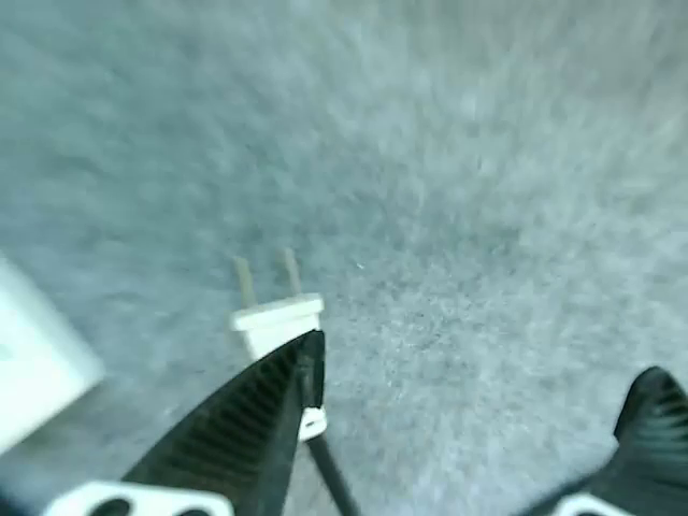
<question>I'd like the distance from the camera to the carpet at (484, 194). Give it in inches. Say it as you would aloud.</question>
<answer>six inches</answer>
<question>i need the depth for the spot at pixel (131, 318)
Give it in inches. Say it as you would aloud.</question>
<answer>five inches</answer>
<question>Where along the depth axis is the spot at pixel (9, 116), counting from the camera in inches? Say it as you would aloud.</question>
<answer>five inches</answer>
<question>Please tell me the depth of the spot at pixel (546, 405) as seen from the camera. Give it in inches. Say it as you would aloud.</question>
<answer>six inches</answer>
